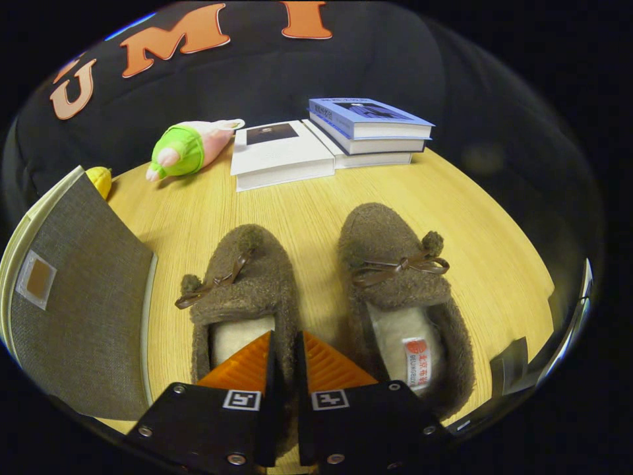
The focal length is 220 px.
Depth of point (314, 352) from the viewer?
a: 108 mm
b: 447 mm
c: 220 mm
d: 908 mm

a

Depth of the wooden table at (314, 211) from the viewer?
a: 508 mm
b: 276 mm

b

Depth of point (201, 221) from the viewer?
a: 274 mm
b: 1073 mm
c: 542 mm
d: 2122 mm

a

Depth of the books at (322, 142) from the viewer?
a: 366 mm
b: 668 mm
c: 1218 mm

a

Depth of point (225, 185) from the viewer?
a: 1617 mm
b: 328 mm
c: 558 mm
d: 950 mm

b

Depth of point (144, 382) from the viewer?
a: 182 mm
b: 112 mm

b

